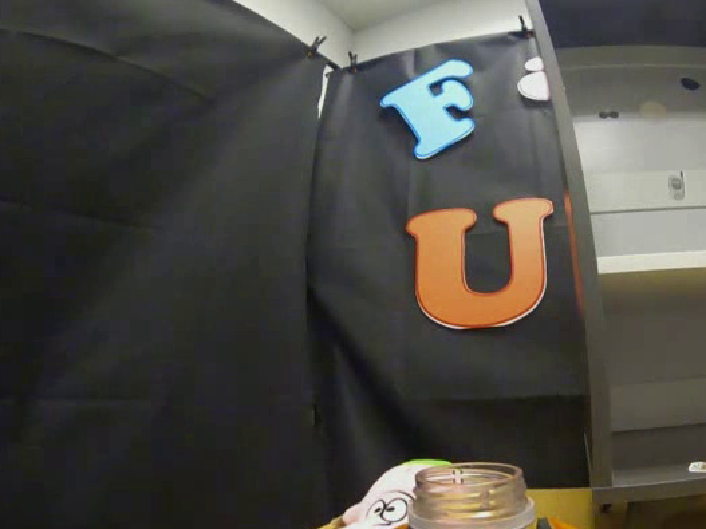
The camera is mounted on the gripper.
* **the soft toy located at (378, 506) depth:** 434 millimeters
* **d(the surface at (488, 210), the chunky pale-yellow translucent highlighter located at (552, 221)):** not in this picture
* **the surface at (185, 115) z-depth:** 912 millimeters
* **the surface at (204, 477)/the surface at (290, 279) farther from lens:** the surface at (290, 279)
